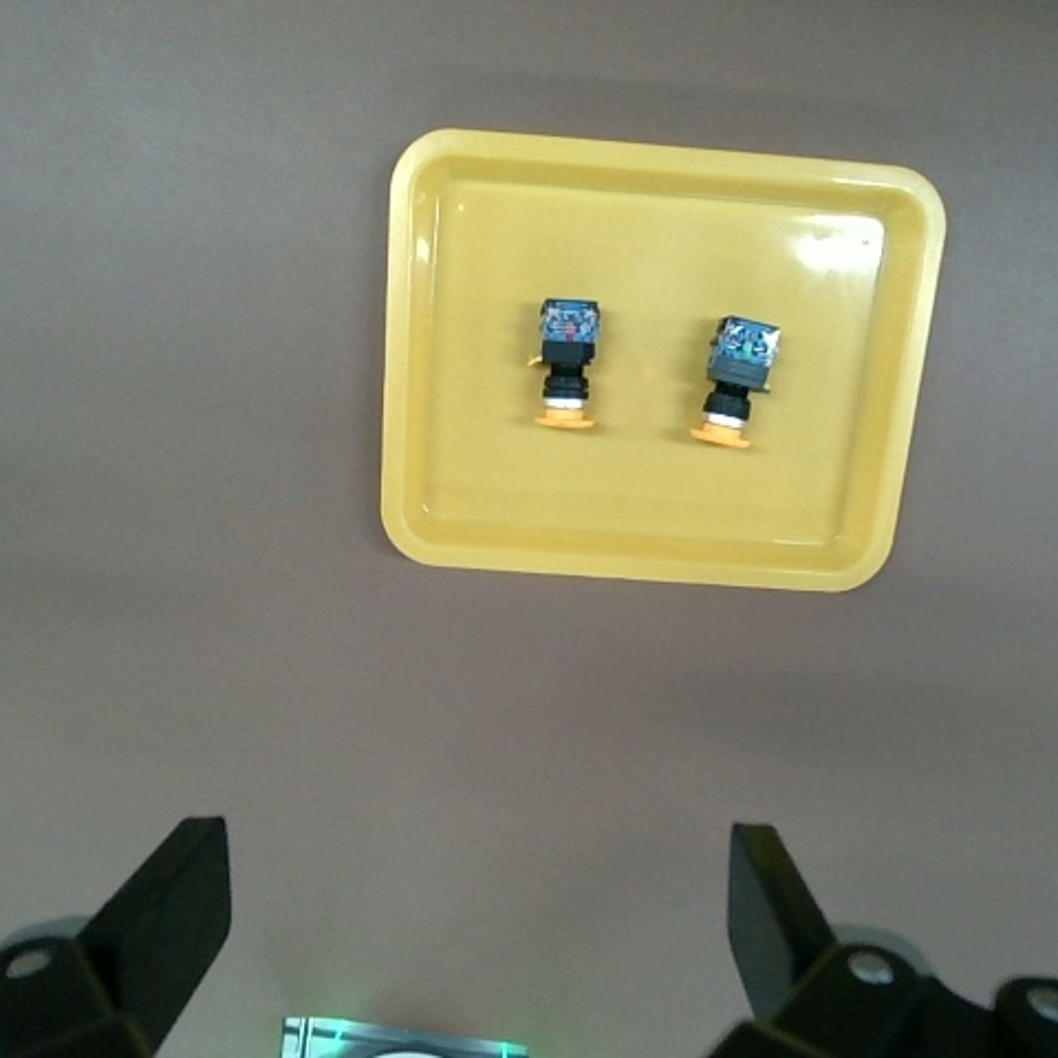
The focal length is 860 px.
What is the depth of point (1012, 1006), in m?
0.10
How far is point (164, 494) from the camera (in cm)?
57.0
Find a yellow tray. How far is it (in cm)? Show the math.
Pixel: (677, 236)
Endpoints: (387, 342), (917, 385)
Span in pixels = √((917 - 387)² + (385 - 342)²) = 532 px
Real span ≈ 33.0 cm
Distance from the camera = focal length · real span / span in pixels = 860 · 33.0 / 532 = 53.3 cm
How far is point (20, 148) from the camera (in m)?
0.52
